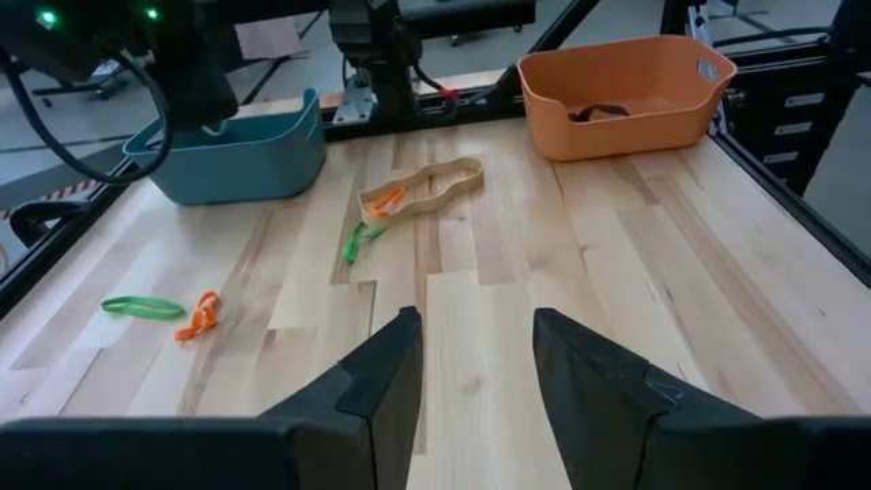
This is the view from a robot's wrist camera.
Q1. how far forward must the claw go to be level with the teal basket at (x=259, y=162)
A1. Around 0.367 m

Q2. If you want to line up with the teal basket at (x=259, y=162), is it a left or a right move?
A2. Left

